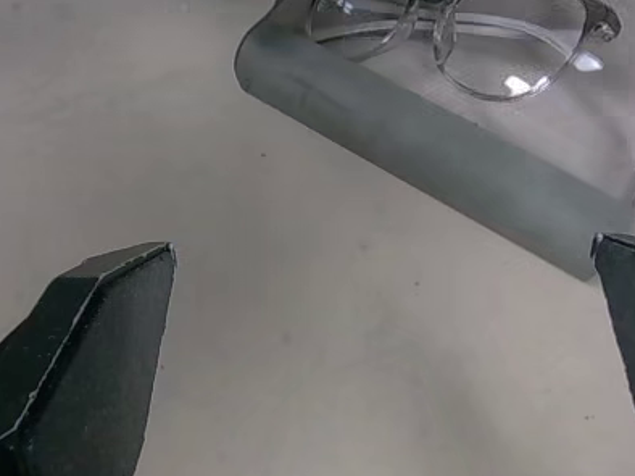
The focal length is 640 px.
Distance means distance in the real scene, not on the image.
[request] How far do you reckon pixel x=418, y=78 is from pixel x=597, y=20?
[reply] ~7.7 cm.
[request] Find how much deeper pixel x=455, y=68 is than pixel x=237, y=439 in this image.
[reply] ~4.5 cm.
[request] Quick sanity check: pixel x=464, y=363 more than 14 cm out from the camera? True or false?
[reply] True.
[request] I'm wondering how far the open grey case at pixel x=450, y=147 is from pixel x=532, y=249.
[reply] ~4.4 cm.
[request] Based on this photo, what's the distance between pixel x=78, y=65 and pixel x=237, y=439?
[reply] ~15.4 cm.
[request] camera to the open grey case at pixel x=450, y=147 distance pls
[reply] ~21.8 cm.
